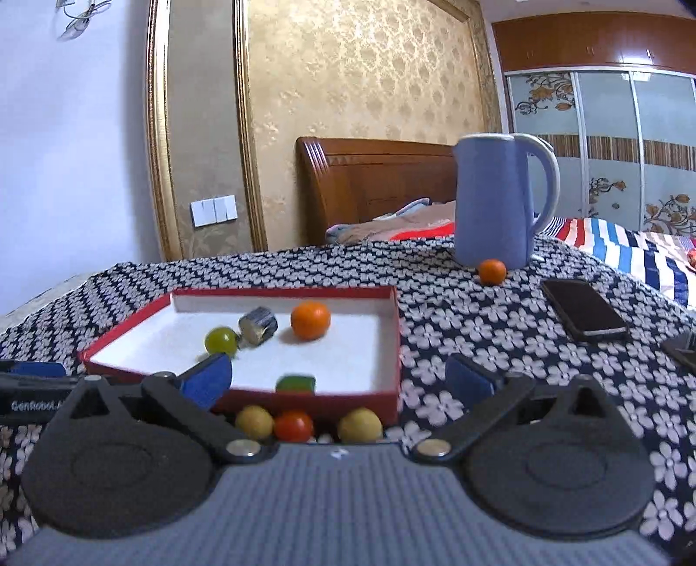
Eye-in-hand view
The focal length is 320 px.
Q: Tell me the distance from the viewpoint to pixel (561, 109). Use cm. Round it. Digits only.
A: 249
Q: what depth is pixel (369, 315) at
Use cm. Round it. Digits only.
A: 38
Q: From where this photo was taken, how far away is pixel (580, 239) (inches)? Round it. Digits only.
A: 55
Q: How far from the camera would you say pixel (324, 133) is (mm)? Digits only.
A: 1441
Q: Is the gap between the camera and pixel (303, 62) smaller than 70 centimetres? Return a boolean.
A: false
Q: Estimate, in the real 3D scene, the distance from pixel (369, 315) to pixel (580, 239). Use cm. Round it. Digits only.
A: 164
